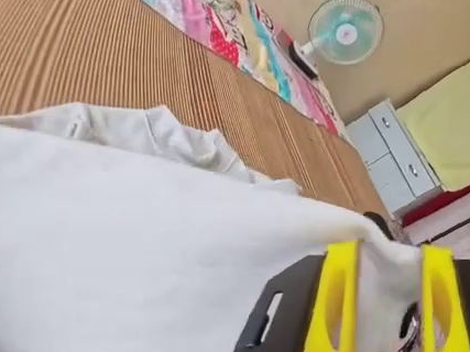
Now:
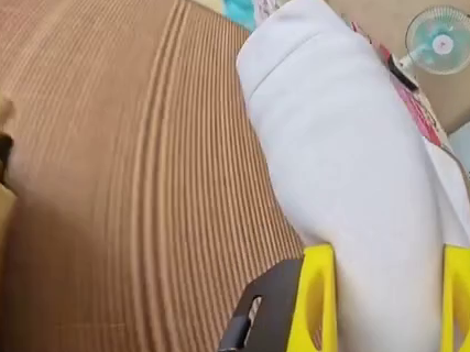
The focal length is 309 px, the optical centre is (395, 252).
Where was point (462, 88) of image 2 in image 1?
[362, 79]
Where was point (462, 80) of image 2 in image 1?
[362, 71]
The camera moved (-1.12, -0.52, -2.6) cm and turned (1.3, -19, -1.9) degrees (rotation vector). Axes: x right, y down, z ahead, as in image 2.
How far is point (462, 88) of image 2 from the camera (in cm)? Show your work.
Same point in image 1: (362, 79)
Lens distortion: too large to triangulate
Depth ≈ 230.5 cm
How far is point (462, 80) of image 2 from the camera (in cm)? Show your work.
Same point in image 1: (362, 71)
Lens distortion: too large to triangulate
Depth ≈ 222.1 cm
